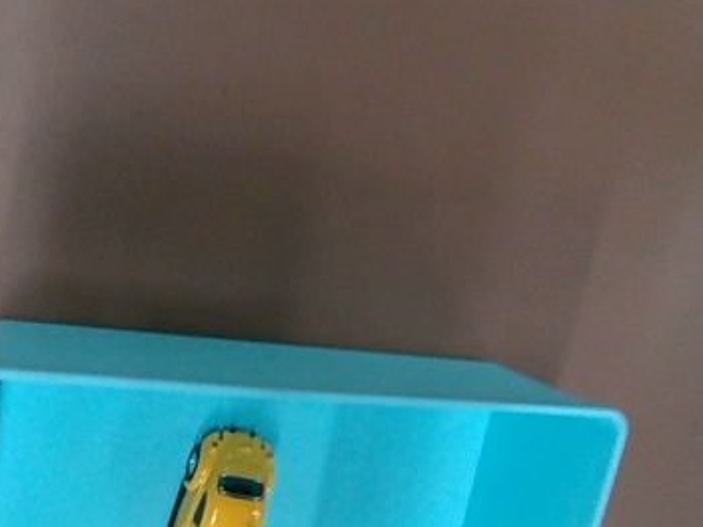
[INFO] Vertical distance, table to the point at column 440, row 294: 0.0 cm
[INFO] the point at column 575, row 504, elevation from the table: 8.4 cm
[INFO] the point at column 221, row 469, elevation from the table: 2.9 cm
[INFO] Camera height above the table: 38.9 cm
